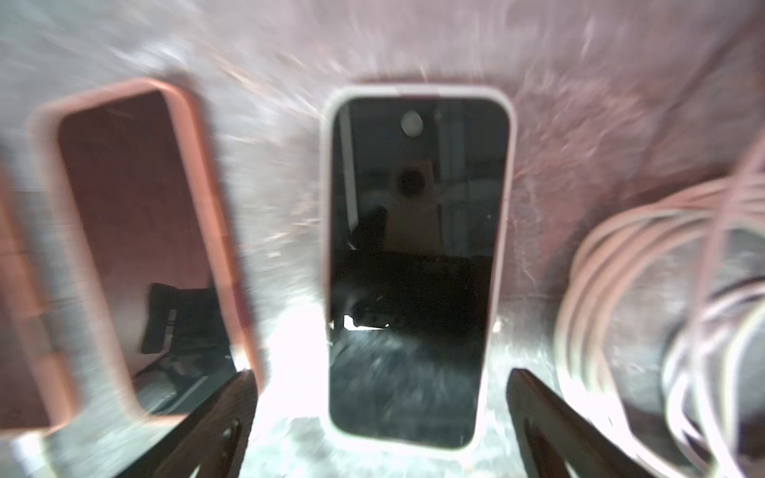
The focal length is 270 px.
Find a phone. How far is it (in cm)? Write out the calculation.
Location: (420, 143)
Edge pixels: (406, 443), (421, 85)
Apparent span = sqrt((421 - 406)**2 + (443 - 85)**2) = 358 px
True span ~ 15.6 cm
Depth = focal length * true span / apparent span = 270 * 15.6 / 358 = 11.8 cm
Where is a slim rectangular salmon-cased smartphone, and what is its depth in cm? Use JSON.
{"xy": [134, 186], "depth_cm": 12.9}
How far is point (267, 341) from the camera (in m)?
0.14
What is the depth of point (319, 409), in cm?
14.3
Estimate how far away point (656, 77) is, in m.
0.11
